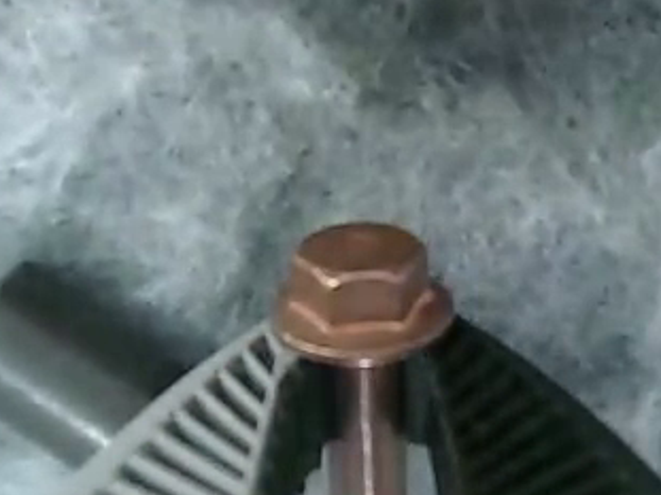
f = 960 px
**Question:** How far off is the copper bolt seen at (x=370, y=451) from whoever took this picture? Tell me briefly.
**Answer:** Somewhere near 11.3 cm.

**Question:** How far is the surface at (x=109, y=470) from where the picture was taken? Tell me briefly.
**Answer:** The surface at (x=109, y=470) sits about 9.6 cm away.

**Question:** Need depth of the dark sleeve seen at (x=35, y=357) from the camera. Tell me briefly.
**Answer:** Around 12.2 cm.

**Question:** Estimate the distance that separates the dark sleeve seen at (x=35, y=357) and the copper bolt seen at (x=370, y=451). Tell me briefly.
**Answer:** Looks like 4.2 cm.

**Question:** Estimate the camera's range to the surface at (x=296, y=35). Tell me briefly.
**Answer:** It's 11.8 cm away.

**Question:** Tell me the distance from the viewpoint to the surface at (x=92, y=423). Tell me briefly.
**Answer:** About 12.3 cm.

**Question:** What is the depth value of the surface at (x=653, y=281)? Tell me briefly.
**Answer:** About 12.4 cm.

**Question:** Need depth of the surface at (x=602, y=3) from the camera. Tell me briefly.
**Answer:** About 11.5 cm from the camera.

